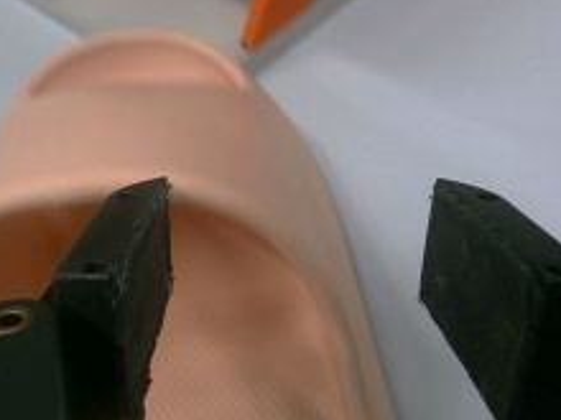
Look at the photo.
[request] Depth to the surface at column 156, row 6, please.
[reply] 283 millimeters
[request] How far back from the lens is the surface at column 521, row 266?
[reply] 75 millimeters
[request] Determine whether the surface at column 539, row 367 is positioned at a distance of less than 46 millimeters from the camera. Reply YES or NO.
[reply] NO
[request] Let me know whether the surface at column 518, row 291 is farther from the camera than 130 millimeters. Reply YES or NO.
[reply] NO
